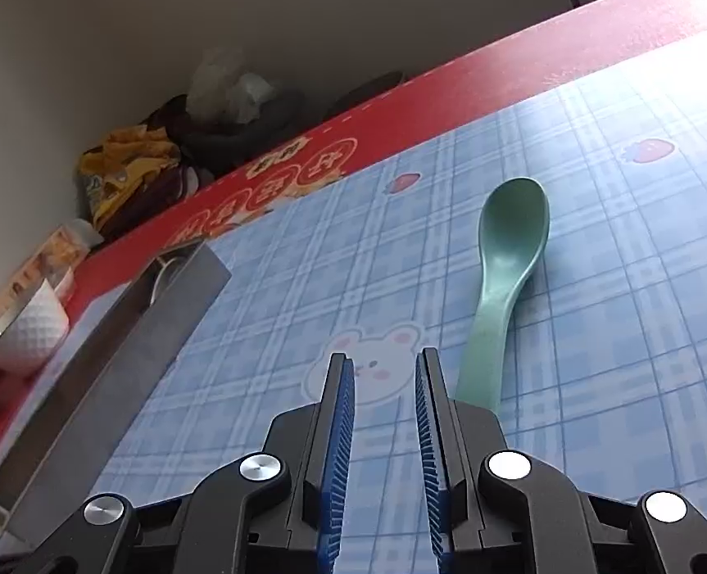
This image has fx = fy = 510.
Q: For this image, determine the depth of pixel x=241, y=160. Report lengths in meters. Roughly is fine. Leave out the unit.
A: 1.16
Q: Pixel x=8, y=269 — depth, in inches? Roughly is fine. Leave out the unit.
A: 36
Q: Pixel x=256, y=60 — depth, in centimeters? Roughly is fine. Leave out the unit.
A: 129
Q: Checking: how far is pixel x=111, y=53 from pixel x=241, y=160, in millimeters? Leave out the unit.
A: 636
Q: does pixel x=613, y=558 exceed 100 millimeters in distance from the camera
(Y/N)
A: N
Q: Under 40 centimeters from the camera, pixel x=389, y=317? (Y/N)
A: Y
